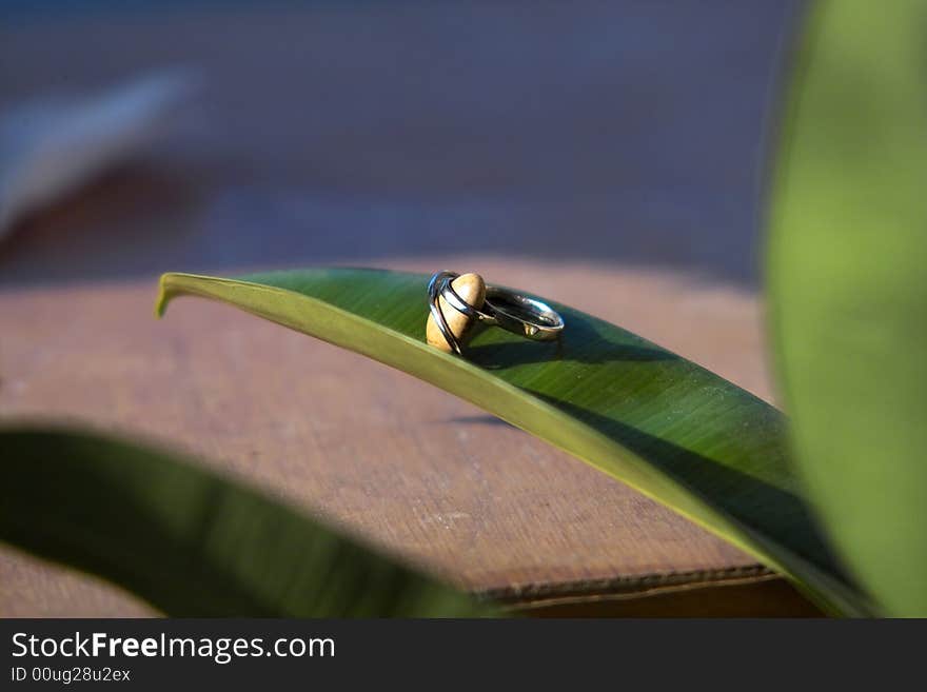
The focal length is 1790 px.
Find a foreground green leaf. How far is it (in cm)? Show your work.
Pixel: (579, 406)
Opposite edges: (169, 274), (864, 606)
Span in pixels = sqrt((864 - 169)^2 + (606 - 274)^2) = 770 px
Actual span: about 12.9 cm
Depth = focal length * actual span / span in pixels = 1790 * 12.9 / 770 = 30.0 cm
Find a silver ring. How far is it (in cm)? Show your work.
Pixel: (494, 311)
Opposite edges: (428, 298), (563, 324)
Span in pixels = sqrt((563 - 428)^2 + (324 - 298)^2) = 137 px
Actual span: about 2.7 cm
Depth = focal length * actual span / span in pixels = 1790 * 2.7 / 137 = 35.3 cm
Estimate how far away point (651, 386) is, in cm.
31.5
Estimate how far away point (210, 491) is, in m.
0.235
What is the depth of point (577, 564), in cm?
33.5
